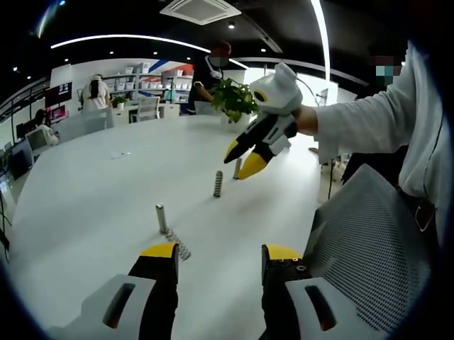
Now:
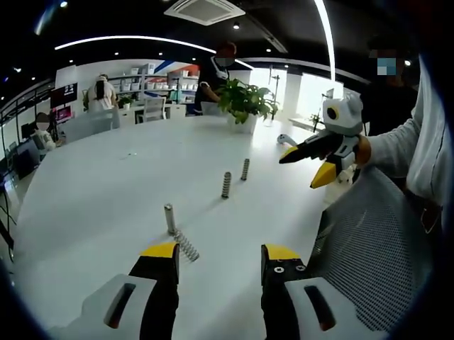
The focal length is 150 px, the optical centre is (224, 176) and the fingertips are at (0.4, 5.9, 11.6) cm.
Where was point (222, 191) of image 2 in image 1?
[214, 190]
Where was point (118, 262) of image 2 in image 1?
[112, 262]
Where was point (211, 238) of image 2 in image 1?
[203, 237]
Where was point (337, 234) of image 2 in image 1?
[330, 232]
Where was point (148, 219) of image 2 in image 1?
[141, 218]
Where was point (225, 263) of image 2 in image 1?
[218, 262]
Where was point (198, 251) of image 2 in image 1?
[189, 249]
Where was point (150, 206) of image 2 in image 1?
[143, 206]
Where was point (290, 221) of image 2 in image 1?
[284, 220]
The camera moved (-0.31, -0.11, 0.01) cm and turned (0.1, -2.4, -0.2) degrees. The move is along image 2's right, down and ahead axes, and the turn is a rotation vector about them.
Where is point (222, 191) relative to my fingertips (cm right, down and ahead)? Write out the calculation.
In image 1: (214, 190)
Lens distortion: small
Without the rotation = (214, 190) rotated by (-0.1, 2.4, 0.2) degrees = (220, 190)
Shift in x = 220 - 222 = -2 px, too small to triangulate
Estimated depth: about 31.1 cm
Right of the camera = (x - centre x) * depth / focal length = (222 - 224) * 31.1 / 150 = -0.4 cm
Down from the camera = (y - centre y) * depth / focal length = (191 - 176) * 31.1 / 150 = 3.1 cm
Offset = (right, down, depth) - fingertips = (-0.4, 3.1, 31.1) - (0.4, 5.9, 11.6) = (-0.8, -2.8, 19.5) cm
Between the fingers? no
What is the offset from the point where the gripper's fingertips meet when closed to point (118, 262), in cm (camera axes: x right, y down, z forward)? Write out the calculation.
In image 1: (112, 262)
Lens distortion: too large to triangulate
Estimated depth: about 14.9 cm
Right of the camera: about -15.2 cm
Down from the camera: about 12.3 cm
Offset = (right, down, depth) - fingertips = (-15.2, 12.3, 14.9) - (0.4, 5.9, 11.6) = (-15.6, 6.4, 3.3) cm
Between the fingers? no
